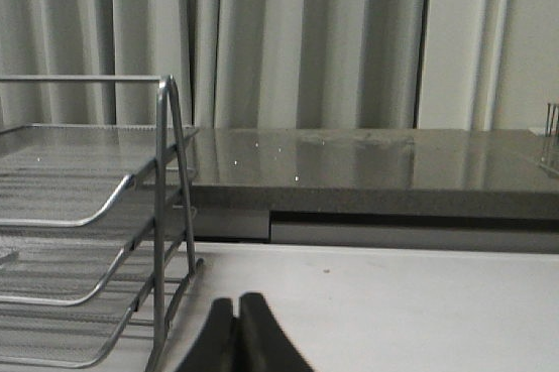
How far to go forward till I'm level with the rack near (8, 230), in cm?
That'd be 27.0 cm.
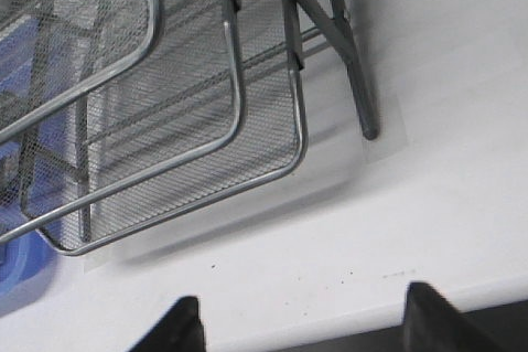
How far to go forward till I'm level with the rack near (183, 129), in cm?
That'd be 34.3 cm.
